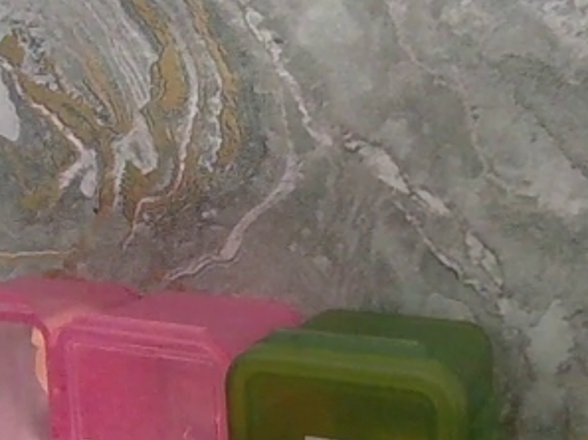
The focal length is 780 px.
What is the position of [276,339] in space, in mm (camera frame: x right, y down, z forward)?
(-2, 14, 91)

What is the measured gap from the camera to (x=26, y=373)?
0.429ft

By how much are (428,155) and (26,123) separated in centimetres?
7.1

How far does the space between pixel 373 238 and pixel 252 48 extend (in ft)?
0.11

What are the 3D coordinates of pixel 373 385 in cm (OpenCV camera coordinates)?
(0.9, 1.8, 8.4)

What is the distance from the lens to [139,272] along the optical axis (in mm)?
129

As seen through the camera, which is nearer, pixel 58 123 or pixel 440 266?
pixel 440 266

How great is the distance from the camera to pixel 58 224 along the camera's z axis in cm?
13.5

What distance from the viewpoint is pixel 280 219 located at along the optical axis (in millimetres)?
115

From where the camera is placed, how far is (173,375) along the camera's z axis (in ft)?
0.33

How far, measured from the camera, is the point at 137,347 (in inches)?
4.02

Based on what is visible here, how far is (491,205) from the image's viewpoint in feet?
0.33

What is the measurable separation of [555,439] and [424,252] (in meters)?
0.03

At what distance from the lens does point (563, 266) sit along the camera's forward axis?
0.317 feet

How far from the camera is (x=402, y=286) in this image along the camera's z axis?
0.11 meters

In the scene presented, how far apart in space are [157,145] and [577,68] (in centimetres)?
6.5

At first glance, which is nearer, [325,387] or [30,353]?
[325,387]

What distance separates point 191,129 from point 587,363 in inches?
2.61

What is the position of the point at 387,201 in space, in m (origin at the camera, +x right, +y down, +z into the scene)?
(0.013, -0.003, 0.107)

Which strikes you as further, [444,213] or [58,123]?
[58,123]
